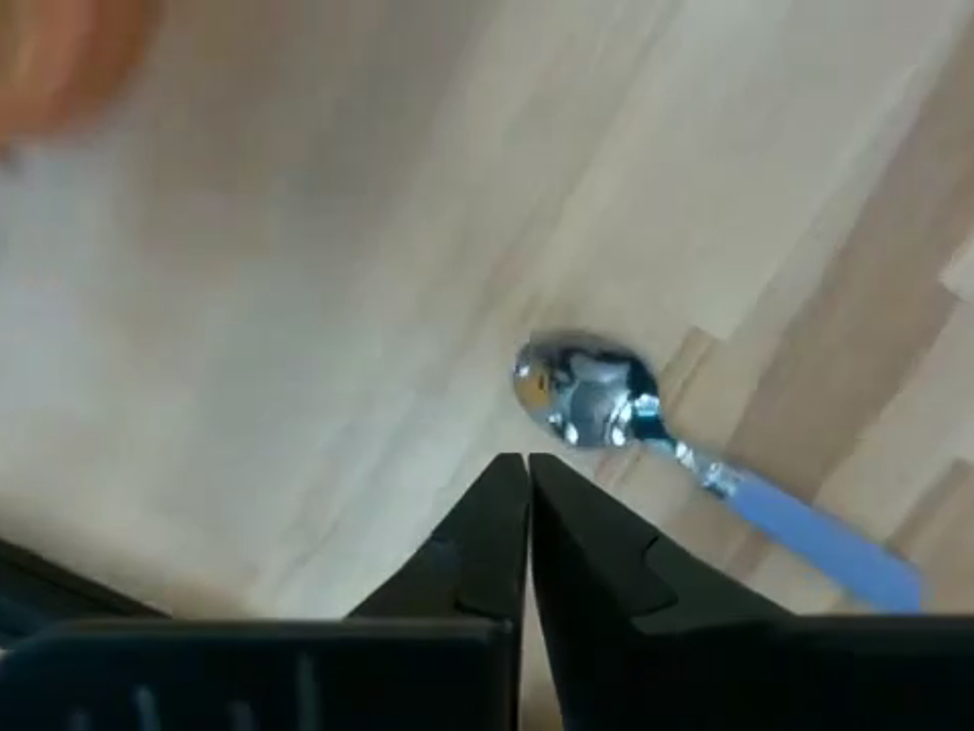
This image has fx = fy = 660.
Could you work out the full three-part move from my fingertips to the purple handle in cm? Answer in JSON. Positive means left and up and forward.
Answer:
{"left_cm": -11.8, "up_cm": -7.9, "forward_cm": 8.8}
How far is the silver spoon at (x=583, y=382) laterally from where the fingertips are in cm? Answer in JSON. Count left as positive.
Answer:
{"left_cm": -2.3}
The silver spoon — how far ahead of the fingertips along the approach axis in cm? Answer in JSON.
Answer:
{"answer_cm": 8.6}
